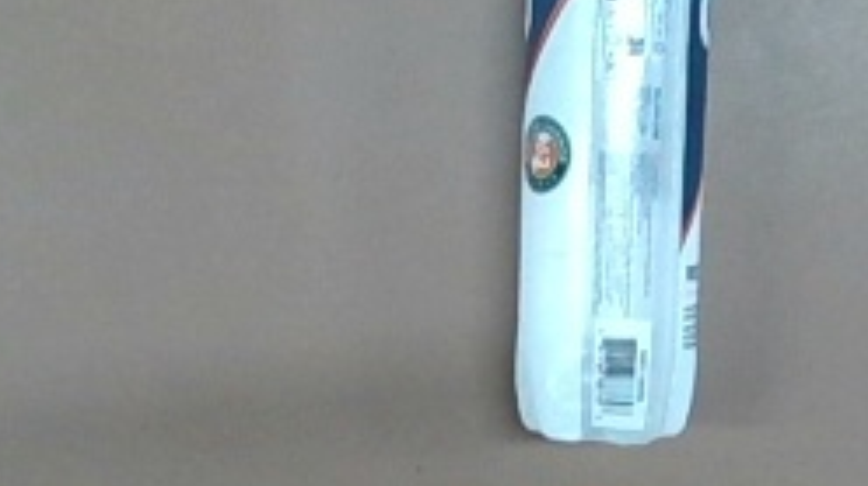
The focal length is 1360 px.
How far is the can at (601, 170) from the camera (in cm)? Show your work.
Real size ≈ 7.1 cm
Edge pixels: (523, 167), (701, 174)
Apparent size = √((701 − 523)² + (174 − 167)²) = 178 px
Distance = focal length × real size / apparent size = 1360 × 7.1 / 178 = 54.2 cm
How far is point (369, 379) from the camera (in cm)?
61.5
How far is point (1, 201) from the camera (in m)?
0.602
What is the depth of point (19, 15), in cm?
58.6
